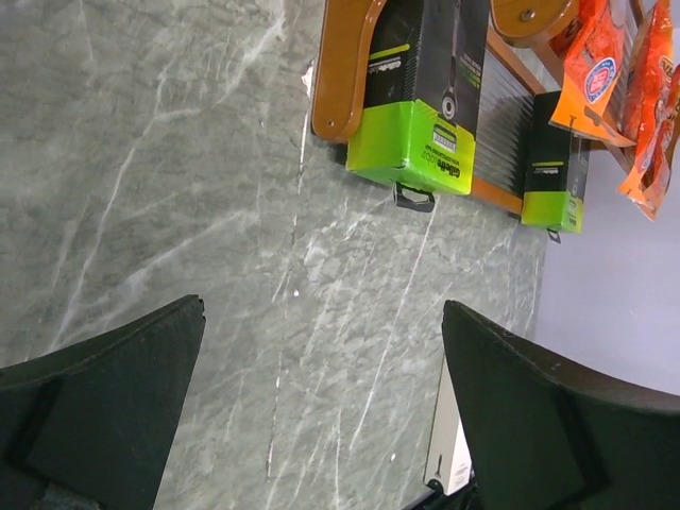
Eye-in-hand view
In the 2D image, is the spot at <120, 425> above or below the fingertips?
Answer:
In the 2D image, the spot at <120, 425> is below the fingertips.
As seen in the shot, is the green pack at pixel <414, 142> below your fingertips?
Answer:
No.
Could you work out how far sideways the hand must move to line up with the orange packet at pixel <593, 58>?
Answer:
The side offset from the fingertips to the orange packet at pixel <593, 58> works out to 13.7 centimeters to the right.
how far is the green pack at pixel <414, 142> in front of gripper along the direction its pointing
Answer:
Counting only the direction the gripper points, the green pack at pixel <414, 142> is ahead of the jaw tips by 15.7 centimeters.
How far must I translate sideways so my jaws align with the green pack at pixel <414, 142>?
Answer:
The arm's lateral step to align the jaws with the green pack at pixel <414, 142> is 5.5 centimeters to the right.
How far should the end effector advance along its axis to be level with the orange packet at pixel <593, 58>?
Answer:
The forward offset of the orange packet at pixel <593, 58> from the gripper's fingertips along the approach axis is 13.6 centimeters.
